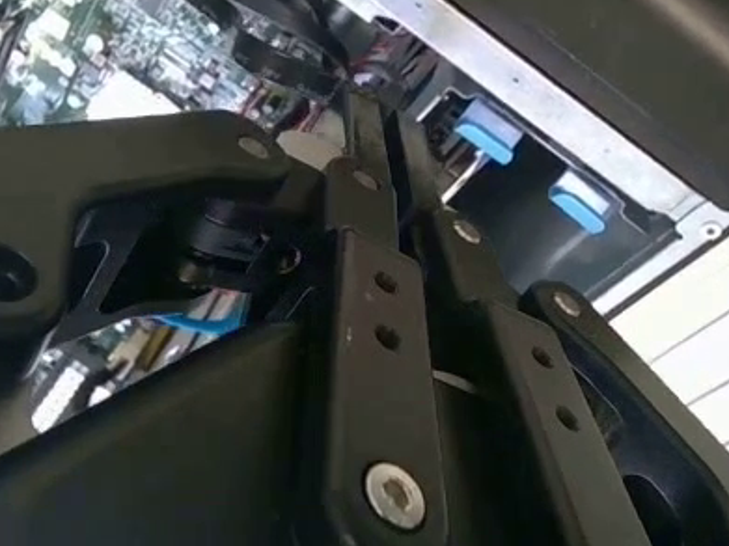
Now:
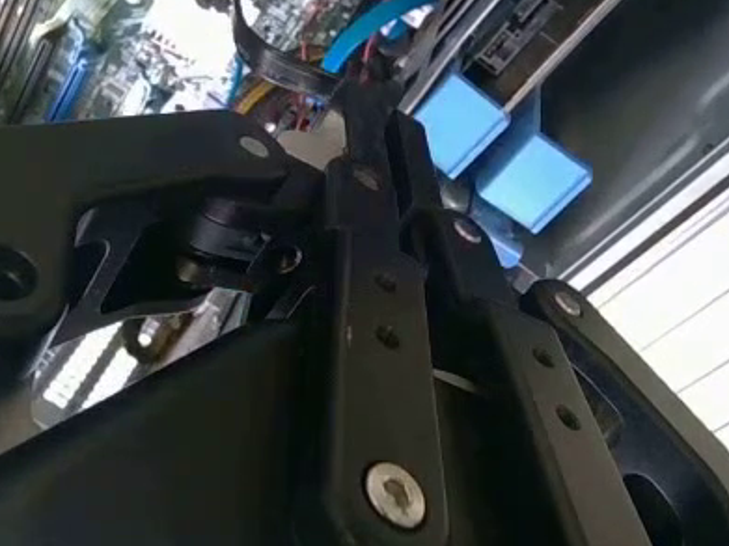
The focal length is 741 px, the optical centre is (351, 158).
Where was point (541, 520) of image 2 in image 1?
on the gripper
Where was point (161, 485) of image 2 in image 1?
on the gripper
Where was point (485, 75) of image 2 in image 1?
hidden
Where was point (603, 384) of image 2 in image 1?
on the gripper
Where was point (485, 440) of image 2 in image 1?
on the gripper
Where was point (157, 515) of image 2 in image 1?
on the gripper
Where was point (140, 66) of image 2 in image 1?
hidden
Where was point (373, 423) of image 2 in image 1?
on the gripper
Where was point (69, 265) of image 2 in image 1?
on the gripper
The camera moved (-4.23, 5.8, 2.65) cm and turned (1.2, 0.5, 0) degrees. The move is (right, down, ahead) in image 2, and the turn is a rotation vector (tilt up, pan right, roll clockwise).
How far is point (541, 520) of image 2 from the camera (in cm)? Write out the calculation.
Same point in image 1: it moves with the camera, so can't triangulate
Estimated depth ≈ 7.1 cm
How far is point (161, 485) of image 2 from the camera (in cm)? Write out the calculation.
Same point in image 1: it moves with the camera, so can't triangulate
Estimated depth ≈ 6.4 cm
